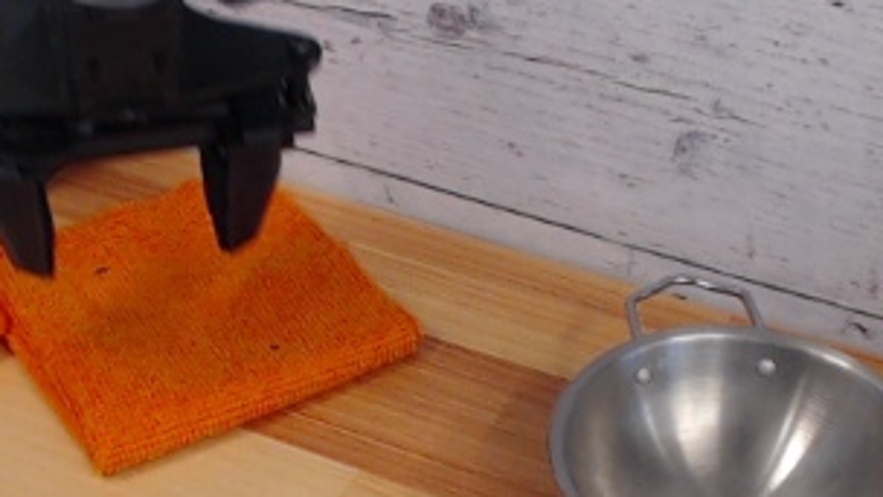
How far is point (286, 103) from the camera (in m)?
0.470
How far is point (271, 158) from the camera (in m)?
0.470
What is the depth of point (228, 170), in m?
0.476
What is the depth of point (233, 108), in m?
0.468
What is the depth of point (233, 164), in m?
0.468
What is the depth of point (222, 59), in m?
0.452
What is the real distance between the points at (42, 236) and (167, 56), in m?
0.069
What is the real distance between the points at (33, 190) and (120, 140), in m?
0.026
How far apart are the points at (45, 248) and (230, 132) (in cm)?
6.1
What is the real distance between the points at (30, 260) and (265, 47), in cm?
8.8
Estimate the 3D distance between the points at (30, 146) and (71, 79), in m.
0.029
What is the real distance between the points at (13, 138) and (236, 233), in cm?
7.2
